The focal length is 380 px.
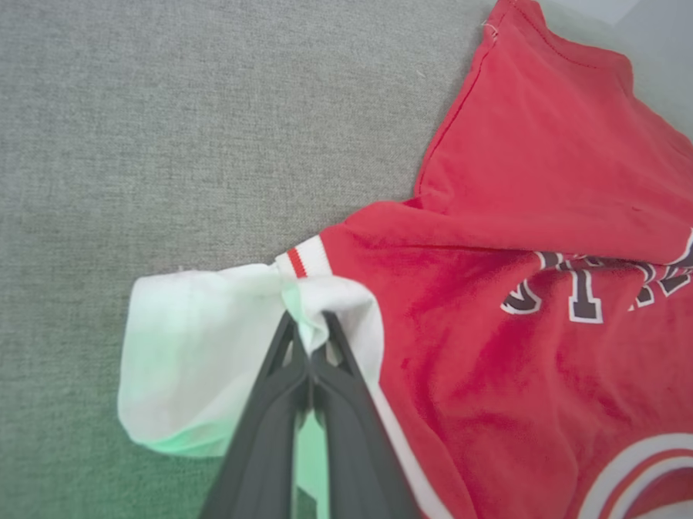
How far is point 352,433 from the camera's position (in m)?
0.064

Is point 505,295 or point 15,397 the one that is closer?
point 15,397

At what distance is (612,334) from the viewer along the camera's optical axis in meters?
0.182

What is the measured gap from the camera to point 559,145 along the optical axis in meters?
0.215

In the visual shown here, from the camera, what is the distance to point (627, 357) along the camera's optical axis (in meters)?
0.186

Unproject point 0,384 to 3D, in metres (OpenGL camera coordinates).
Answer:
(-0.101, -0.037, -0.099)

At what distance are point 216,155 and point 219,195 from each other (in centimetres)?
1.8

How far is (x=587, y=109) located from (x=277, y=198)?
0.686 feet

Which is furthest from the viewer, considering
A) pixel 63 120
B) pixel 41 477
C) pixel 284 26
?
pixel 284 26

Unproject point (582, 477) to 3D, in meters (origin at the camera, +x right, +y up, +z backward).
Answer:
(0.096, -0.089, -0.159)

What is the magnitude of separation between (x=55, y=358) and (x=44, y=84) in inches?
4.25

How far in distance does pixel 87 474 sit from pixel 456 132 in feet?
0.656

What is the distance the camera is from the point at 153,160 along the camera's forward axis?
13.7 centimetres

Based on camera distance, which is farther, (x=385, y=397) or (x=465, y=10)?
(x=465, y=10)

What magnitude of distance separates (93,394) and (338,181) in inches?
4.57

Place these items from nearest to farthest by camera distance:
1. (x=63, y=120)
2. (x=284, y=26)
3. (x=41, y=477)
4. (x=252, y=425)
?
(x=252, y=425) → (x=41, y=477) → (x=63, y=120) → (x=284, y=26)

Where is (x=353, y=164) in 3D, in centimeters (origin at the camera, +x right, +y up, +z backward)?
(0.3, 4.2, -16.5)

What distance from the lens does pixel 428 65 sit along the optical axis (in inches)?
8.21

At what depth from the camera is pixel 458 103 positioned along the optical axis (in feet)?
0.645

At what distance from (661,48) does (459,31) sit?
238 mm

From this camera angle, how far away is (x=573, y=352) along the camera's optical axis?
17.2cm

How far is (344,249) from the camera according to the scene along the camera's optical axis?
0.141 m

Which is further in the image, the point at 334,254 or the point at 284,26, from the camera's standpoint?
the point at 284,26
